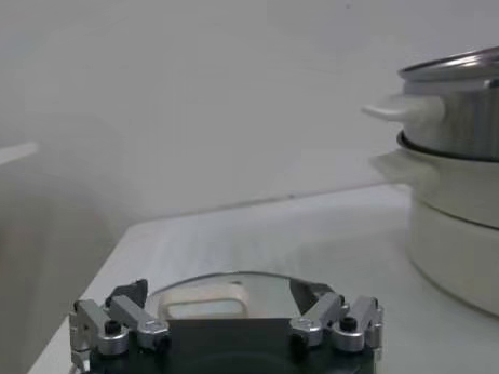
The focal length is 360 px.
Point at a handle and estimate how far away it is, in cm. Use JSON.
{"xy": [409, 109], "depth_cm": 30.6}
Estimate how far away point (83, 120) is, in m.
0.70
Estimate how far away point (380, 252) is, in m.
0.46
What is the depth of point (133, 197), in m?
0.74
